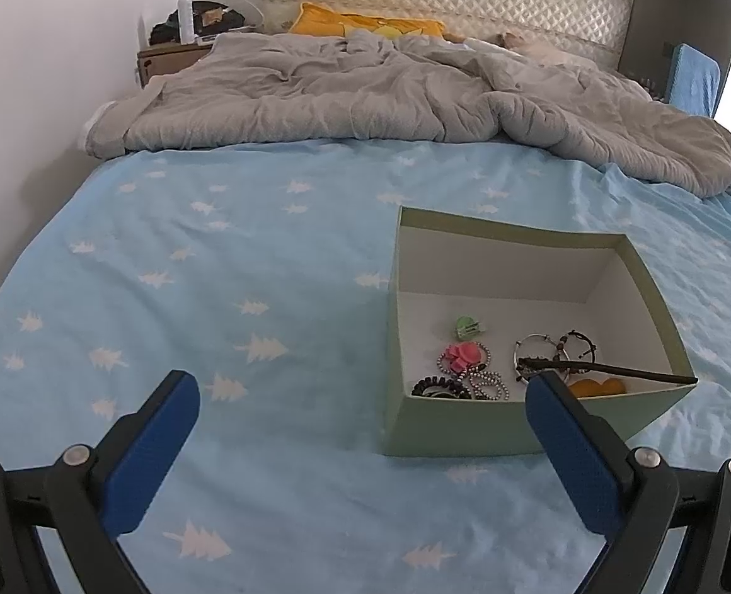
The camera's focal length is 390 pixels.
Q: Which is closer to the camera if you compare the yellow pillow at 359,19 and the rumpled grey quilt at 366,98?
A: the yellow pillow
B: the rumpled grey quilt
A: B
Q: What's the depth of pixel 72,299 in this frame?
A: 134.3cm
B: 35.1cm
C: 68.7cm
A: B
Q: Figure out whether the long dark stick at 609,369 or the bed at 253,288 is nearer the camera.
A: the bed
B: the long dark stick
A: B
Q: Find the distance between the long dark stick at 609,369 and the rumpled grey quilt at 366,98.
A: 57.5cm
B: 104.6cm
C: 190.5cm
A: A
